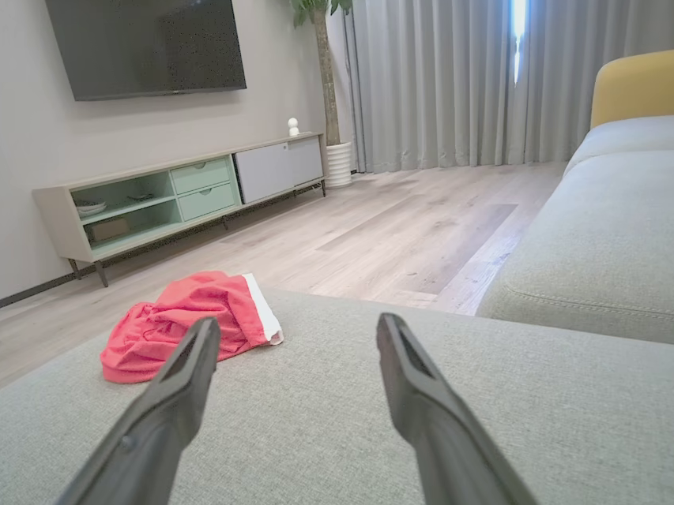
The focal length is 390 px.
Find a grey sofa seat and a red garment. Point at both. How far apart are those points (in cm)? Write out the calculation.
Grey sofa seat: at (656, 256), depth ≈ 48.9 cm
Red garment: at (216, 295), depth ≈ 42.8 cm
Difference in the image plane ≈ 55.7 cm
Depth difference = 48.9 - 42.8 = 6.1 cm
Total distance = √(difference in the image plane² + depth difference²) = √(55.7² + 6.1²) = 56.0 cm
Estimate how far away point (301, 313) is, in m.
0.482
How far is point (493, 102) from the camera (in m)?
3.077
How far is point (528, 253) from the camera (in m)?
0.604
